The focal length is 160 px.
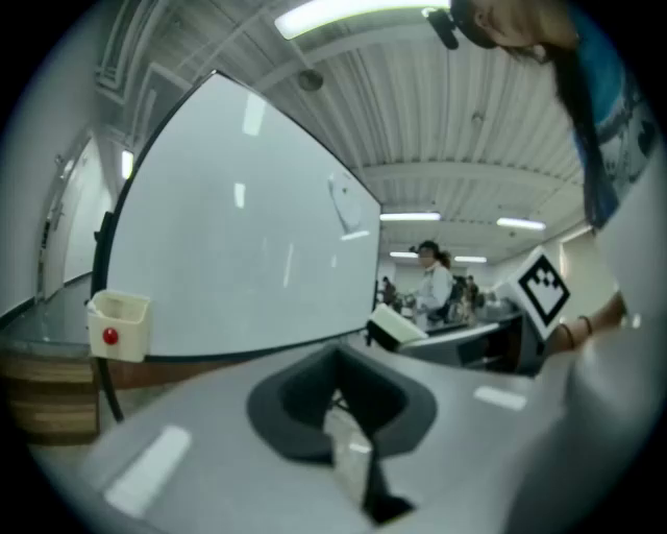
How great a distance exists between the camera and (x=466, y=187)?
1.982m

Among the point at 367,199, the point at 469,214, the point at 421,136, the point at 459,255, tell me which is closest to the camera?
the point at 367,199

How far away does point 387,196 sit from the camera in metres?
2.841

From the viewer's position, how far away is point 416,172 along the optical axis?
1.852 m

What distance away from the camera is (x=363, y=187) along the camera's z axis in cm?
91.7

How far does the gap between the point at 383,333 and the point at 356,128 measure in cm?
219.4

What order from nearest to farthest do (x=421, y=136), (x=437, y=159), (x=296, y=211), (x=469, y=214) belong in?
(x=296, y=211), (x=421, y=136), (x=437, y=159), (x=469, y=214)

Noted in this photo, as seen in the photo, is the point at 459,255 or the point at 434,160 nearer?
the point at 434,160

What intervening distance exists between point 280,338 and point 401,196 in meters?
3.123

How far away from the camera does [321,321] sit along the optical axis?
2.169 feet

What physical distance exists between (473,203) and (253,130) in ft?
11.761

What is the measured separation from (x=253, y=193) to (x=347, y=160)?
7.288ft

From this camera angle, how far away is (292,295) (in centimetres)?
54.6

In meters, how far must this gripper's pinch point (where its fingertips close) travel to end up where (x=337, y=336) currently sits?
0.701

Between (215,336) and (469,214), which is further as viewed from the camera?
(469,214)

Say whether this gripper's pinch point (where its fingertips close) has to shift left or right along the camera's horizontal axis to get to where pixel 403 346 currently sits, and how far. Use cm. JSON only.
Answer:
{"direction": "right", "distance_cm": 5.5}

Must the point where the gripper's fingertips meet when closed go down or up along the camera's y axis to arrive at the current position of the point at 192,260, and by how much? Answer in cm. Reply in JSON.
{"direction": "up", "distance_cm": 7.0}

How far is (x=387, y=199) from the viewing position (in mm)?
2960

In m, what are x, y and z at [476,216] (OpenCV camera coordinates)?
(3.117, -1.109, 2.679)

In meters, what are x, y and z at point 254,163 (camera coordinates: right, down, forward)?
(-0.256, -0.332, 0.418)

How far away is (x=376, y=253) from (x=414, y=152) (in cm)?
173.9

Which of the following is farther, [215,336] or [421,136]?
[421,136]

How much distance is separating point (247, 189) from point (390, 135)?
1.960 m

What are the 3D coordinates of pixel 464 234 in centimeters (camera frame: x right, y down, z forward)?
(335.3, -84.7, 336.8)

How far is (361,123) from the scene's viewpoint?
141.5 centimetres

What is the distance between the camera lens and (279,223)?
19.78 inches

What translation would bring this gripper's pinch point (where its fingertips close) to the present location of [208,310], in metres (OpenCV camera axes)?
(-0.339, 0.061, 0.232)
